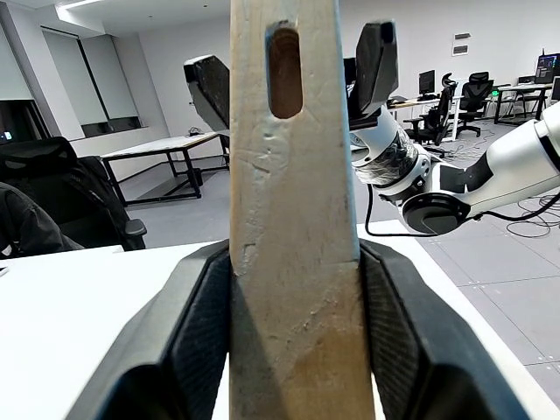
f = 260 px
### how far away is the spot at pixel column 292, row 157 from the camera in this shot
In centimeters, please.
8.2 cm or so.

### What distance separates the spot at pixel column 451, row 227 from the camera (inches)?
13.2 in from the camera.

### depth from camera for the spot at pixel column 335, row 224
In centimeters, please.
7.9 cm.

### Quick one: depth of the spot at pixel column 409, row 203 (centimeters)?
Roughly 33.5 cm from the viewpoint.

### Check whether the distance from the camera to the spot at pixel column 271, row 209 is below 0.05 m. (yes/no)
No.

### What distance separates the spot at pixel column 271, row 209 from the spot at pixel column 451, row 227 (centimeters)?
About 33.0 cm.

